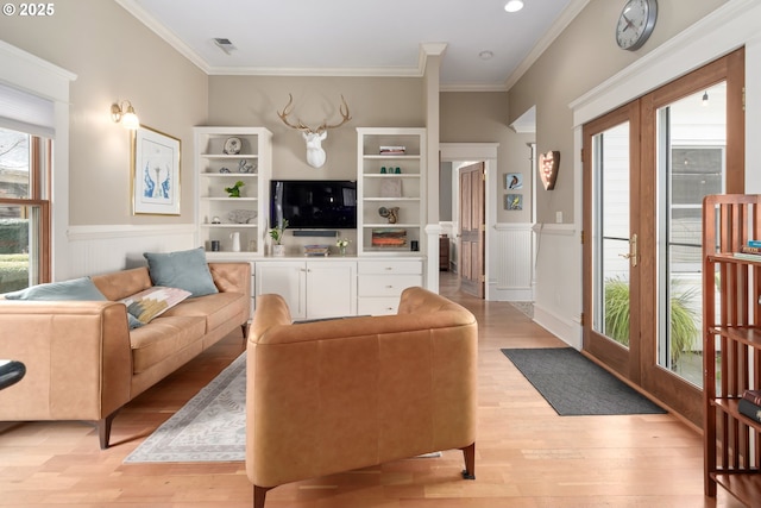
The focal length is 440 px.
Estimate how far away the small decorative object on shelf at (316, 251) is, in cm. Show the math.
Edge pixels: (304, 250), (329, 250)
True span: about 30.4 cm
Span in the image = 329 - 304 = 25 px
Distance = focal length * true span / span in the image = 440 * 30.4 / 25 = 535.0 cm
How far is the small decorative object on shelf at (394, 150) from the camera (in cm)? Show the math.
Edge pixels: (379, 150), (405, 150)
True span: about 31.2 cm
Span in the image = 405 - 379 = 26 px
Distance = focal length * true span / span in the image = 440 * 31.2 / 26 = 528.0 cm
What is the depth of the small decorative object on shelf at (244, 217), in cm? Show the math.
Edge pixels: (226, 216), (257, 217)
True span: about 36.9 cm
Span in the image = sqrt((257 - 226)^2 + (217 - 216)^2) = 31 px
Distance = focal length * true span / span in the image = 440 * 36.9 / 31 = 523.7 cm
